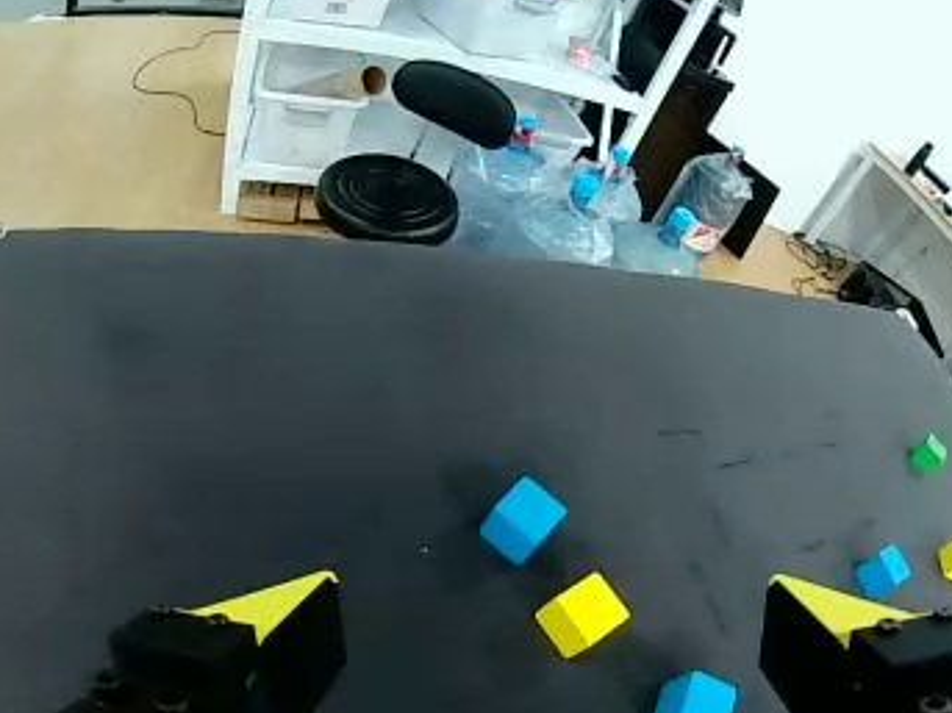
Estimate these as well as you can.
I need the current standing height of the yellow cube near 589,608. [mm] 29
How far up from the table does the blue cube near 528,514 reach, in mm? 30
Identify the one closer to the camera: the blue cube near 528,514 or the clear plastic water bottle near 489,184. blue cube
